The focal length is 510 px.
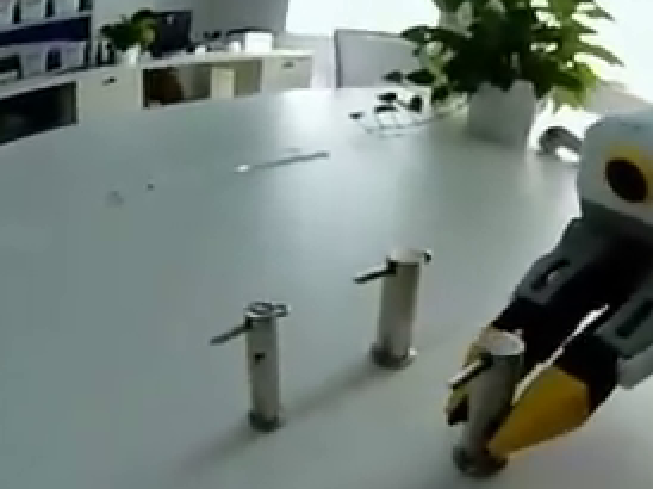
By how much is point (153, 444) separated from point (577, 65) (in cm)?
97.4

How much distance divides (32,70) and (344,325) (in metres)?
5.196

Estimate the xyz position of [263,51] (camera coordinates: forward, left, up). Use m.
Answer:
(3.497, 0.491, 1.419)

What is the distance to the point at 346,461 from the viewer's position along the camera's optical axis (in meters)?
0.213

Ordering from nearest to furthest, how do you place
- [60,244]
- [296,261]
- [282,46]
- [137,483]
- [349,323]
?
[137,483], [349,323], [296,261], [60,244], [282,46]

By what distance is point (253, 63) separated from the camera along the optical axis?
3260 mm

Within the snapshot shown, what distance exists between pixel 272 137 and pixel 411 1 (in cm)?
296.4

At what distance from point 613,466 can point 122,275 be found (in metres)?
0.354

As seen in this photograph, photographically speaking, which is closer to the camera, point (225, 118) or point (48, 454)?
point (48, 454)

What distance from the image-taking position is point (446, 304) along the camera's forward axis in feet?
1.130

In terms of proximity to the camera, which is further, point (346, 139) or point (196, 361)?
point (346, 139)

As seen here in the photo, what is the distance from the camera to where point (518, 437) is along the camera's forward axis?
184mm

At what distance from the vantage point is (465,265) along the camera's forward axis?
1.317ft

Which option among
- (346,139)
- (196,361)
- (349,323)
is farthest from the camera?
(346,139)

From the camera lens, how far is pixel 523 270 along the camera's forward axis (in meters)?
0.405

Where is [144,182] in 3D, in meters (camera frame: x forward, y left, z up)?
(0.578, 0.217, 0.082)

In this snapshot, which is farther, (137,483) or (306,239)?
(306,239)

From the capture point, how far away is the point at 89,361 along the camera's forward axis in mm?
274

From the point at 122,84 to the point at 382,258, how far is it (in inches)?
108.96

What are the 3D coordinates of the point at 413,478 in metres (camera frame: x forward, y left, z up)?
(0.203, -0.037, -0.102)

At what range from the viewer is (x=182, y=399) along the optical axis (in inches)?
9.73

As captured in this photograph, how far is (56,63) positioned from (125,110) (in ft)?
7.995

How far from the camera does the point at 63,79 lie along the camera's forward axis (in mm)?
2577
